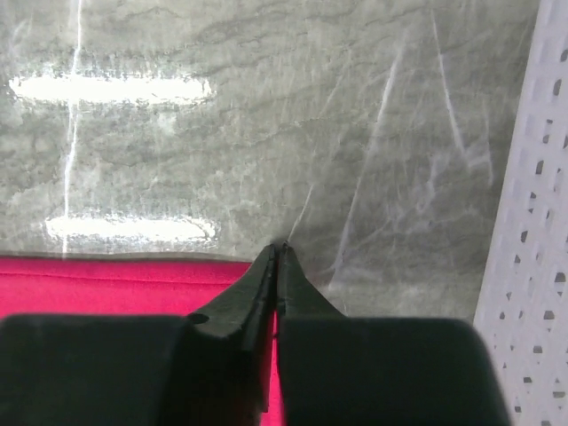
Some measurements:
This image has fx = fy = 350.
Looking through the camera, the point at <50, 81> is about 13 cm away.
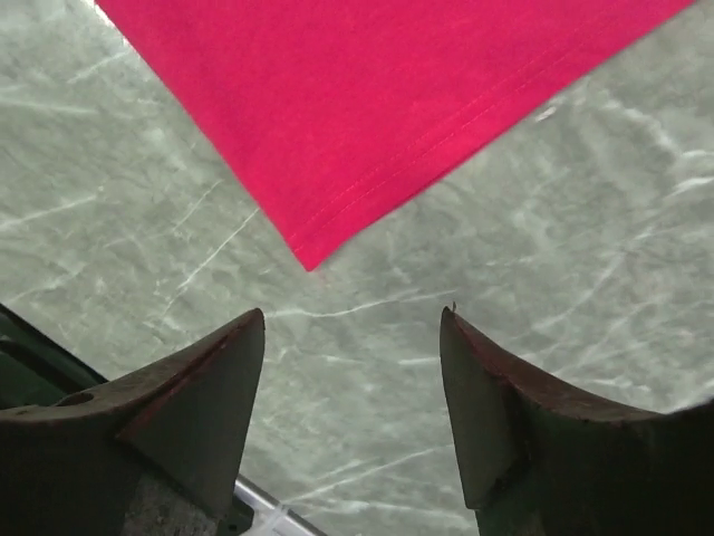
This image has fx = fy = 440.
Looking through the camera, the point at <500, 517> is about 8 cm away.
